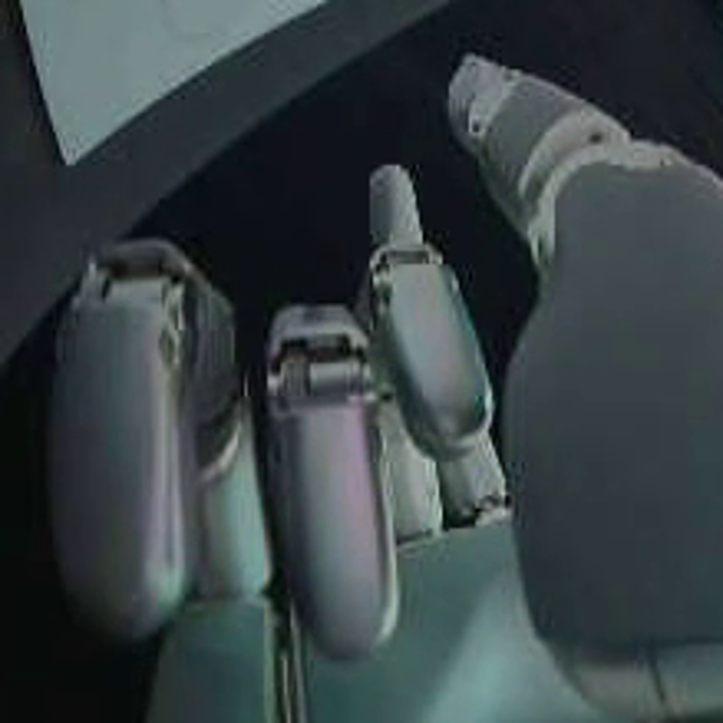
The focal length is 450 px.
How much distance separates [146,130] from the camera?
0.783ft

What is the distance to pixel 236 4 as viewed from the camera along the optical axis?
20.3 centimetres

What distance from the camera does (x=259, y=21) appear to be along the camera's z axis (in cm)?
22.8

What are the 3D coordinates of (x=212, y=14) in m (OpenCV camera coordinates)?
(-0.083, -0.130, 0.196)

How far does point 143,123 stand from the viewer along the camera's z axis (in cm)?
23.2

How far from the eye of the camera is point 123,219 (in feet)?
0.910

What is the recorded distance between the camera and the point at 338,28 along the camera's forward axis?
1.063 feet

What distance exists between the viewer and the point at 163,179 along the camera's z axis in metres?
0.287

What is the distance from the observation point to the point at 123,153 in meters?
0.234

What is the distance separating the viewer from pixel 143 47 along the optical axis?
0.176 metres
